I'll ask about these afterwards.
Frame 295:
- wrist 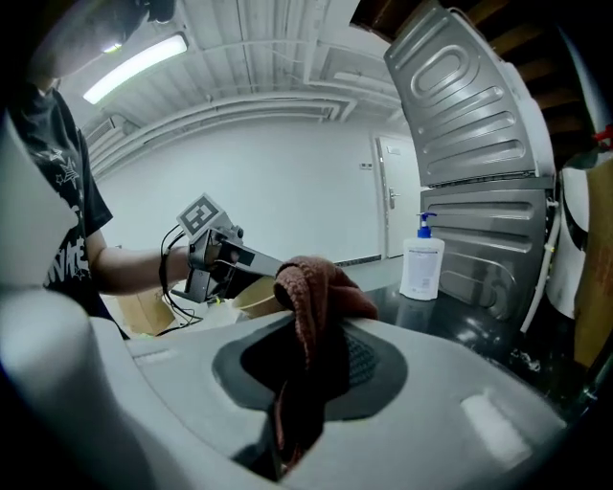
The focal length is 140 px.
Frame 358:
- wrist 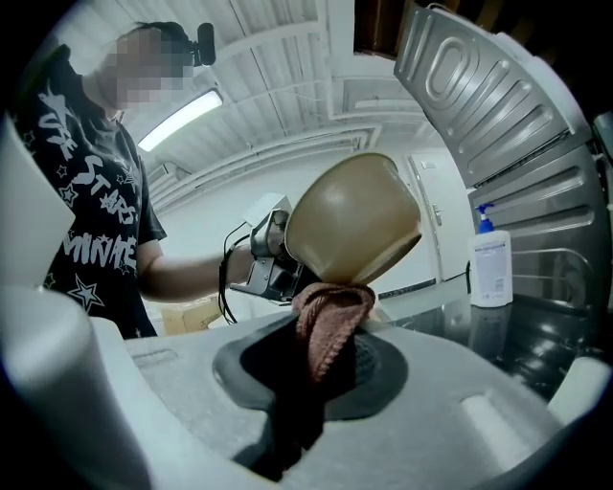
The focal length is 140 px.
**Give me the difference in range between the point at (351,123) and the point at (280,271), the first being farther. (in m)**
I'd say 1.41 meters.

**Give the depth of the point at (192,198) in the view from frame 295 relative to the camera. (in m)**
Its depth is about 1.66 meters.

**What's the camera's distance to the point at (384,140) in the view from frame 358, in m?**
Its depth is about 1.97 meters.

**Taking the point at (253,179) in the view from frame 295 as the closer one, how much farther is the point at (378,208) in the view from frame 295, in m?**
The point at (378,208) in the view from frame 295 is farther by 0.37 meters.

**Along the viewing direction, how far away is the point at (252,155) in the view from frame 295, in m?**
Roughly 1.72 meters from the viewpoint.

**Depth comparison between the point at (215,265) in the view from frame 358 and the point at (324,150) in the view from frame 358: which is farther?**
Probably the point at (324,150) in the view from frame 358.

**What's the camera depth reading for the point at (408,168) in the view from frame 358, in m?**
Looks like 1.88 meters.

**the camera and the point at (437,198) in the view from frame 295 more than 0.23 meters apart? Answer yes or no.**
yes

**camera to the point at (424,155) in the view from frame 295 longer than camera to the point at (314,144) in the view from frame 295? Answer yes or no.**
no

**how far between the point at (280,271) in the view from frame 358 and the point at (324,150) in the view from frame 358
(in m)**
Best guess: 2.28 meters.

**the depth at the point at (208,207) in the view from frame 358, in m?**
Its depth is about 2.30 meters.

